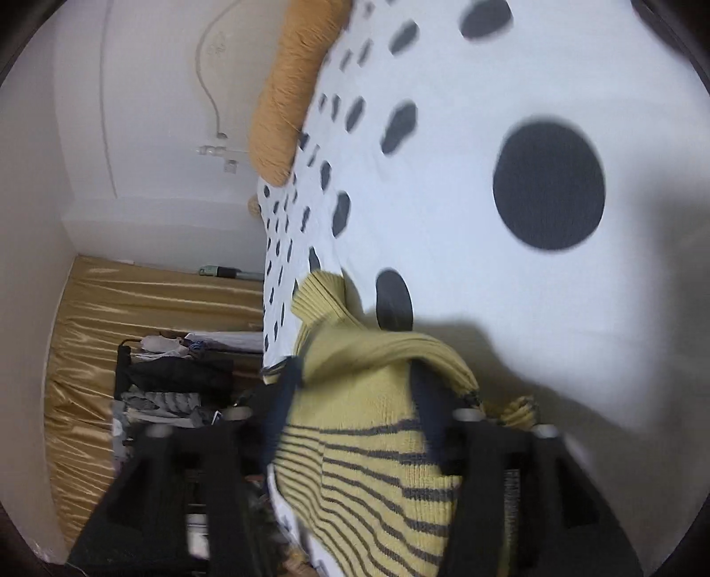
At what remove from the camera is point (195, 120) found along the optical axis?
4.072 ft

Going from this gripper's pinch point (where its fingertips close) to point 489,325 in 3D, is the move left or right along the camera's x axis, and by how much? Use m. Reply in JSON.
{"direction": "right", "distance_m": 0.059}

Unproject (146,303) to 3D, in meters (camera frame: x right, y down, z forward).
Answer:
(-1.600, 0.082, 1.685)

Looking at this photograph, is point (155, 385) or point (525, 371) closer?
point (525, 371)

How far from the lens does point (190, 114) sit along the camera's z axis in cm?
118.6

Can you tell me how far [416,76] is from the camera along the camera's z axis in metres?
0.18

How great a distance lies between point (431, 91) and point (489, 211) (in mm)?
127

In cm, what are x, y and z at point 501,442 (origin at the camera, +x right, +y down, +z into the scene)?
(4.3, 4.3, 6.1)

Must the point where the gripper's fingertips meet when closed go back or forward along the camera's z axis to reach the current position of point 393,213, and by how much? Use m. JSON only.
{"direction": "forward", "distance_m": 0.066}

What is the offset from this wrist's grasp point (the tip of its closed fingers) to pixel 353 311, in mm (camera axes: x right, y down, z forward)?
(0, -19, 122)

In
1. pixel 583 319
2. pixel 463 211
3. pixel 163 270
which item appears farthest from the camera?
pixel 163 270

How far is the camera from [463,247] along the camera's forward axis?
0.417 ft

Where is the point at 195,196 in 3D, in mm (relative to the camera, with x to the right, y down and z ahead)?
(-1220, -751, 1779)

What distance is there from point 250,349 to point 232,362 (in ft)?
0.84

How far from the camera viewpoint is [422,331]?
0.15m

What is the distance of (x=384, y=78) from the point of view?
0.799ft

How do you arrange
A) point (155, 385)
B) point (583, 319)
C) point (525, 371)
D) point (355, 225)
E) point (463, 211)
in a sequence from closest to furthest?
point (583, 319), point (525, 371), point (463, 211), point (355, 225), point (155, 385)

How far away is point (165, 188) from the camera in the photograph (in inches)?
64.07

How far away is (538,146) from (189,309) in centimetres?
222.0

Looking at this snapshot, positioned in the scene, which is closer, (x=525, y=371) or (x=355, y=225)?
(x=525, y=371)

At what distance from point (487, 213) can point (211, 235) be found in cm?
206.1

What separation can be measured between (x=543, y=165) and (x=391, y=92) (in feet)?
0.71

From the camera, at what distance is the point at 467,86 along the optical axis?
12.3cm

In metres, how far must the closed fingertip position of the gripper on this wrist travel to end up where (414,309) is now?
0.06

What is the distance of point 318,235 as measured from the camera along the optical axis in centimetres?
42.2

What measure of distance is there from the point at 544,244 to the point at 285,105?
0.91m
